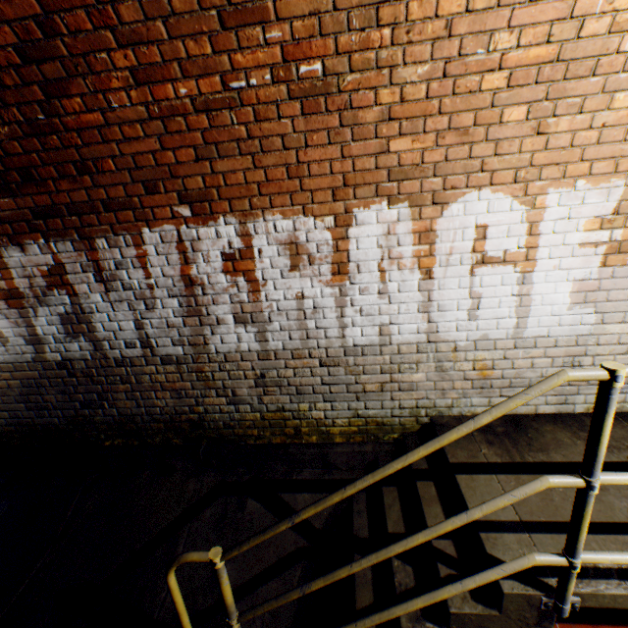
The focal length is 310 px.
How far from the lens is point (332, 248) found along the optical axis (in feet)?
8.05

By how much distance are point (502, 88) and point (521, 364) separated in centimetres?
204

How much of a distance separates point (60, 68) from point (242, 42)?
1145mm

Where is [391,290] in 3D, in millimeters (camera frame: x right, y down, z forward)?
(623, -186, 2539)

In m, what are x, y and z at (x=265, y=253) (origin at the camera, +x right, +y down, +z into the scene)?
(-0.39, -0.48, 2.52)

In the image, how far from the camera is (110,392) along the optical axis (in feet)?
10.3

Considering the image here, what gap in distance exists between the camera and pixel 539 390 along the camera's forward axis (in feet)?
3.87

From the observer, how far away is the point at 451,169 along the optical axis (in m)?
2.16

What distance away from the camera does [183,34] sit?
5.83ft

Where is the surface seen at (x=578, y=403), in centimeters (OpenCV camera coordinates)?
(229, 78, 272)

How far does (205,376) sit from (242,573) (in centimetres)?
162

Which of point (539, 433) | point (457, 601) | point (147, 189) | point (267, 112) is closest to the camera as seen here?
point (457, 601)

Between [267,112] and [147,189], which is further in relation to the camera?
[147,189]

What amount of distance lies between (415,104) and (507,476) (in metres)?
2.57

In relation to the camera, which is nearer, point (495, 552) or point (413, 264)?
point (495, 552)

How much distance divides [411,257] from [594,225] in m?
1.27

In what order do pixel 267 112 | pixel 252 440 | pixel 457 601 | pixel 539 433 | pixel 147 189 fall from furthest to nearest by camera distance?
pixel 252 440 > pixel 539 433 > pixel 147 189 > pixel 267 112 > pixel 457 601

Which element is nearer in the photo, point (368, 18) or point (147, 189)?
point (368, 18)

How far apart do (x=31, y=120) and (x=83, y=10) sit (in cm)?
86

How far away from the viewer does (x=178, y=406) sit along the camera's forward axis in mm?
3119

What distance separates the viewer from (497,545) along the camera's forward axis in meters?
1.78

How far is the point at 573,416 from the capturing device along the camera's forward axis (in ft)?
8.89

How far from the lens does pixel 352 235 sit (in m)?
2.40
